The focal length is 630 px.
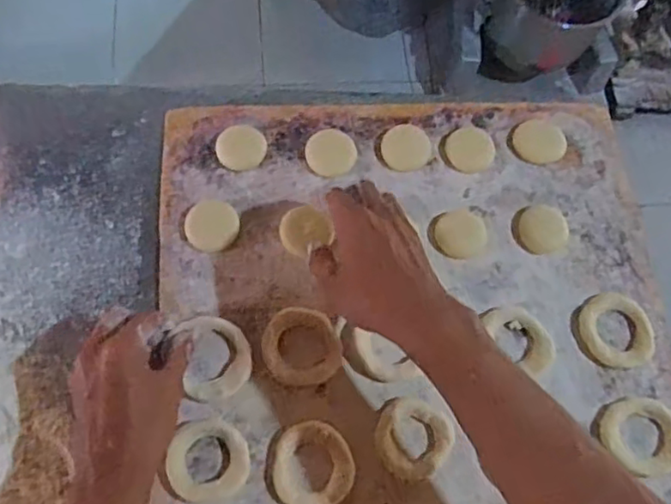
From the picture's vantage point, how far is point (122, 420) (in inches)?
15.68

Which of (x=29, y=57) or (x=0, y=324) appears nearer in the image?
(x=0, y=324)

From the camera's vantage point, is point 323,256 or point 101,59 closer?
point 323,256

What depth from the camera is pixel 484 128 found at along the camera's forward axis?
58.8 centimetres

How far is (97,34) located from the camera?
166.6 centimetres

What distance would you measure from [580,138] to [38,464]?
53.6 cm

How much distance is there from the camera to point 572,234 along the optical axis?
1.829 ft

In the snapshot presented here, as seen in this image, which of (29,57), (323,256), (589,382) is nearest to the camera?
(323,256)

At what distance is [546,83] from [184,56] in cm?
96.9

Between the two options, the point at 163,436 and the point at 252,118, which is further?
the point at 252,118

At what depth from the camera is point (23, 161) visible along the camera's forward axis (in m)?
0.537

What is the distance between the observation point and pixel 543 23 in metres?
1.569

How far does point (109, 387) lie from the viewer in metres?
0.403

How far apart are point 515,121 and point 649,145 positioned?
134.8 centimetres

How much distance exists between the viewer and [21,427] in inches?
18.17

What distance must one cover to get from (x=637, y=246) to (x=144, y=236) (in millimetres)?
427

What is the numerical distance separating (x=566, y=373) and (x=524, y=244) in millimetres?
113

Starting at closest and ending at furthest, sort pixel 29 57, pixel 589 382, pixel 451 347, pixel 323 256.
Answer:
1. pixel 451 347
2. pixel 323 256
3. pixel 589 382
4. pixel 29 57

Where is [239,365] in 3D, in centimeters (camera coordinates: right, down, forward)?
(-7.4, 8.7, 48.1)

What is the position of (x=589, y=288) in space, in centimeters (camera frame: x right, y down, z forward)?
(21.3, 3.1, 54.0)

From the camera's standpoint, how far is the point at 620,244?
556 millimetres

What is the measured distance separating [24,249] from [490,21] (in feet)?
4.469

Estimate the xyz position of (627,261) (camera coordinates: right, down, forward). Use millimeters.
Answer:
(252, 8, 553)
